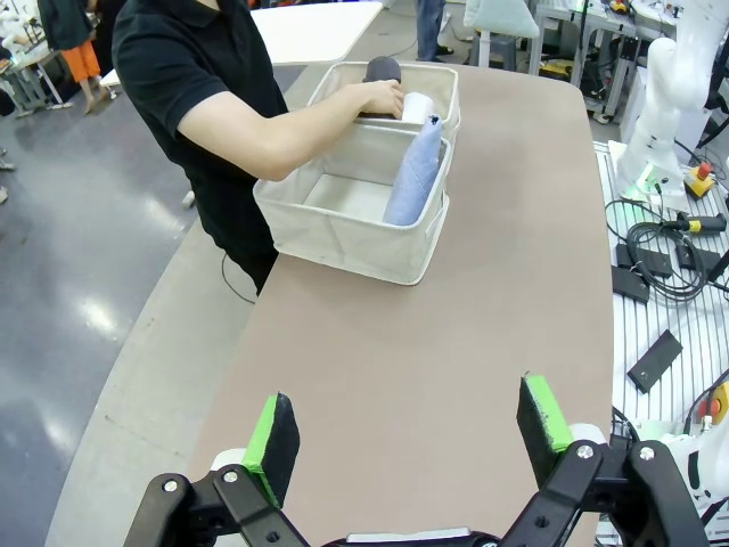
Q: What distance separates point (x=56, y=375) from the camera? No need to be exact. Reply in plain English.
A: Point (x=56, y=375) has a depth from the camera of 1.6 meters.
Q: If I'm looking through this camera, how far away is point (x=153, y=252)? No need to be exact. Reply in plain English.
A: The depth of point (x=153, y=252) is 2.0 meters.
Q: Of point (x=316, y=390) and point (x=99, y=100), which is a longer way from the camera? Reply in plain English.
A: Given point (x=316, y=390) and point (x=99, y=100), the farther one from the lens is point (x=99, y=100).
Q: how much farther is point (x=690, y=143) compared to point (x=285, y=237)
No need to be exact. Reply in plain English.
A: Depth-wise, point (x=690, y=143) exceeds point (x=285, y=237) by 1.0 meters.
Q: Has point (x=555, y=128) got more than 2 meters of space between it and the camera? (yes/no)
A: No.
Q: Measure how far point (x=99, y=100) and point (x=555, y=128) are from each other. No need to be exact. Reply in plain English.
A: The Euclidean distance from point (x=99, y=100) to point (x=555, y=128) measures 4.2 meters.
Q: I'd like to know the distance between point (x=285, y=237) and point (x=56, y=375). No need to be exact. Reply in plain English.
A: The actual distance between point (x=285, y=237) and point (x=56, y=375) is close to 1.8 meters.
